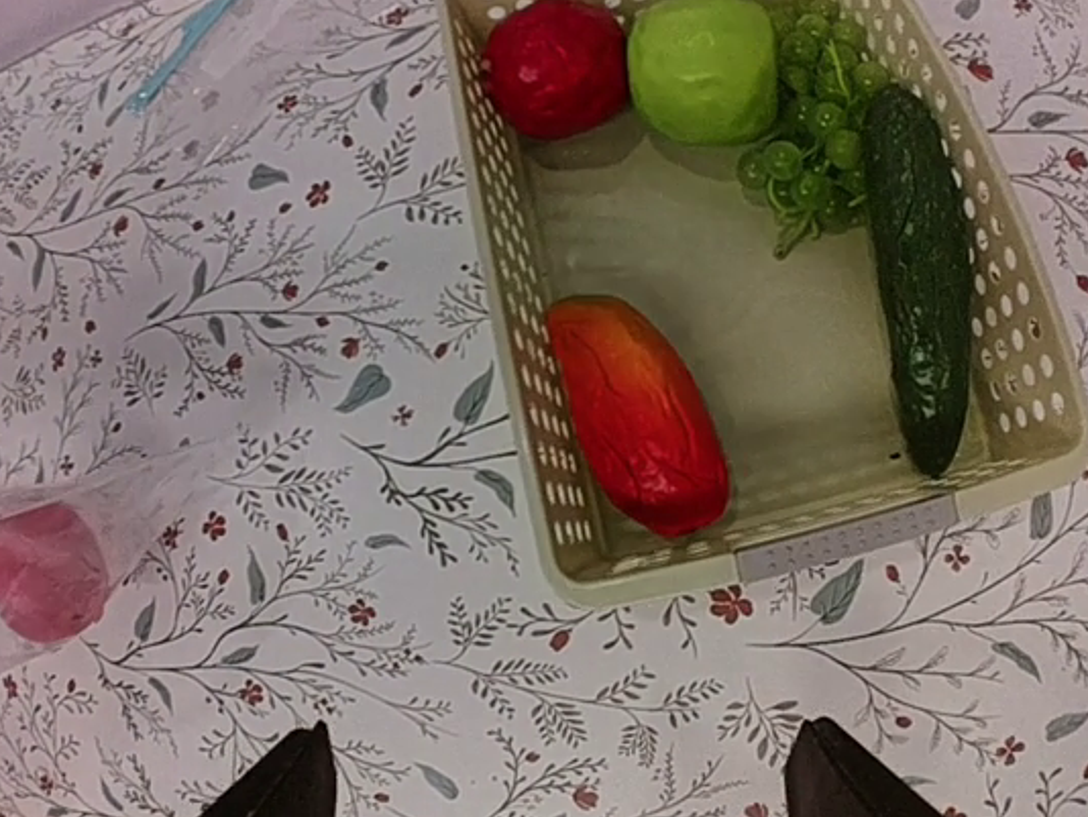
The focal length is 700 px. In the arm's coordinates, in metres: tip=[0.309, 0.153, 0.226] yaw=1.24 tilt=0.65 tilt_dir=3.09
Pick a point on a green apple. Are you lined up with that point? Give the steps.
Green apple: pixel (703, 74)
Spot straight below the gripper: (657, 608)
Error right in the picture ≈ 0.037 m
Error up in the picture ≈ 0.222 m
Picture right, in the arm's axes = (cos(yaw), sin(yaw)) = (cos(1.24), sin(1.24)) = (0.325, 0.946)
Picture up, in the arm's axes = (-sin(yaw), cos(yaw)) = (-0.946, 0.325)
Move = error right · picture right + error up · picture up = 0.037 · (0.325, 0.946) + 0.222 · (-0.946, 0.325) = (-0.198, 0.107) m
New position = tip + move = (0.309, 0.153) + (-0.198, 0.107) = (0.111, 0.260) m
Length of the move = √((-0.198)² + 0.107²) = 0.225 m
Lined up (within 0.02 m)? 0.225 ≥ 0.02, so no
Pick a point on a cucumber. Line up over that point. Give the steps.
Cucumber: pixel (917, 212)
Spot straight below the gripper: (657, 608)
Error right in the picture ≈ 0.118 m
Error up in the picture ≈ 0.153 m
Picture right, in the arm's axes = (cos(yaw), sin(yaw)) = (cos(1.24), sin(1.24)) = (0.325, 0.946)
Picture up, in the arm's axes = (-sin(yaw), cos(yaw)) = (-0.946, 0.325)
Move = error right · picture right + error up · picture up = 0.118 · (0.325, 0.946) + 0.153 · (-0.946, 0.325) = (-0.106, 0.161) m
New position = tip + move = (0.309, 0.153) + (-0.106, 0.161) = (0.203, 0.314) m
Length of the move = √((-0.106)² + 0.161²) = 0.193 m
Lined up before the move (within 0.02 m)? 0.193 ≥ 0.02, so no
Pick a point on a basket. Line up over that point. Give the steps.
Basket: pixel (640, 219)
Spot straight below the gripper: (657, 608)
Error right in the picture ≈ 0.001 m
Error up in the picture ≈ 0.185 m
Picture right, in the arm's axes = (cos(yaw), sin(yaw)) = (cos(1.24), sin(1.24)) = (0.325, 0.946)
Picture up, in the arm's axes = (-sin(yaw), cos(yaw)) = (-0.946, 0.325)
Move = error right · picture right + error up · picture up = 0.001 · (0.325, 0.946) + 0.185 · (-0.946, 0.325) = (-0.175, 0.061) m
New position = tip + move = (0.309, 0.153) + (-0.175, 0.061) = (0.134, 0.214) m
Length of the move = √((-0.175)² + 0.061²) = 0.185 m
Lined up before the move (within 0.02 m)? 0.185 ≥ 0.02, so no
